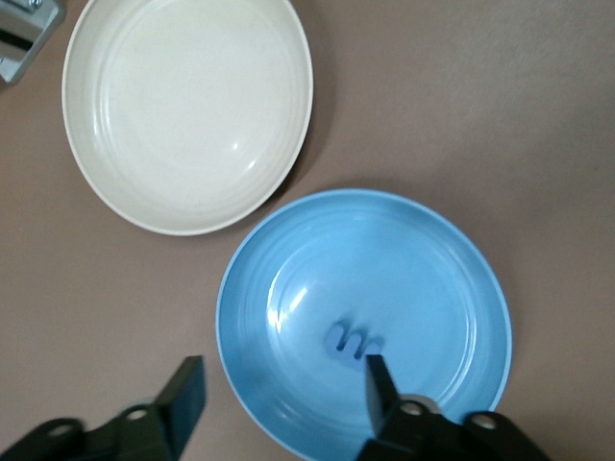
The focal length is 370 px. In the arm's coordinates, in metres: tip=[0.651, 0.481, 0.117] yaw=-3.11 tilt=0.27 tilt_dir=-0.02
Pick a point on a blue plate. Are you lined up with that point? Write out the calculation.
Blue plate: pixel (349, 274)
Where the gripper would land: (335, 296)
Offset right in the picture ≈ 0.011 m
Offset up in the picture ≈ 0.018 m
Picture right, in the arm's axes = (cos(yaw), sin(yaw)) = (cos(-3.11), sin(-3.11)) = (-1.000, -0.032)
Picture up, in the arm's axes = (-sin(yaw), cos(yaw)) = (0.032, -1.000)
Move = offset right · picture right + offset up · picture up = 0.011 · (-1.000, -0.032) + 0.018 · (0.032, -1.000) = (-0.010, -0.018) m
Target = tip + move = (0.651, 0.481) + (-0.010, -0.018) = (0.641, 0.463) m
Distance to move = √((-0.010)² + (-0.018)²) = 0.021 m
Lined up (within 0.02 m)? 0.021 ≥ 0.02, so no
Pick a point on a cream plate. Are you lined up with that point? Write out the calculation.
Cream plate: pixel (186, 93)
Where the gripper would land: (335, 296)
Offset right in the picture ≈ -0.117 m
Offset up in the picture ≈ 0.155 m
Picture right, in the arm's axes = (cos(yaw), sin(yaw)) = (cos(-3.11), sin(-3.11)) = (-1.000, -0.032)
Picture up, in the arm's axes = (-sin(yaw), cos(yaw)) = (0.032, -1.000)
Move = offset right · picture right + offset up · picture up = -0.117 · (-1.000, -0.032) + 0.155 · (0.032, -1.000) = (0.122, -0.151) m
Target = tip + move = (0.651, 0.481) + (0.122, -0.151) = (0.773, 0.330) m
Distance to move = √(0.122² + (-0.151)²) = 0.194 m
Lined up (within 0.02 m)? 0.194 ≥ 0.02, so no
